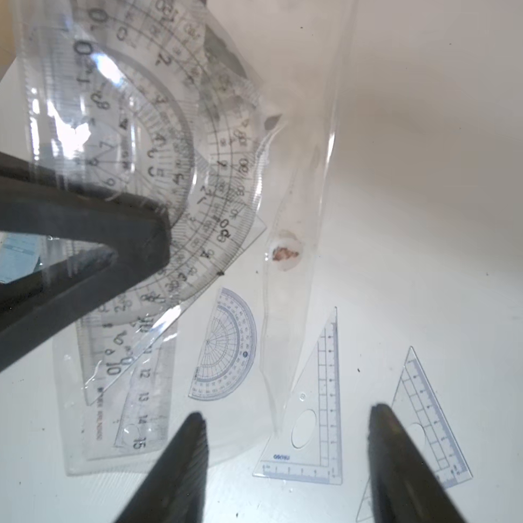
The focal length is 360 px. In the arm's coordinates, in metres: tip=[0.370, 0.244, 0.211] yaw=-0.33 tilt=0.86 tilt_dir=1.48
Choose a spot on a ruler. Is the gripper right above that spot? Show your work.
Ruler: pixel (416, 405)
Where the gripper would land: (351, 396)
Error right in the image: about 0.047 m
Error up in the image: about -0.004 m
Image right, in the arm's axes = (cos(yaw), sin(yaw)) = (cos(-0.33), sin(-0.33)) = (0.946, -0.324)
Image up, in the arm's axes = (-sin(yaw), cos(yaw)) = (0.324, 0.946)
Move = error right * image right + error up * image up = 0.047 * (0.946, -0.324) + (-0.004) * (0.324, 0.946) = (0.043, -0.019) m
Goal = tip + move = (0.370, 0.244) + (0.043, -0.019) = (0.413, 0.225) m
Length of the move = sqrt(0.043^2 + (-0.019)^2) = 0.047 m
Lined up (within 0.02 m)? 0.047 >= 0.02, so no
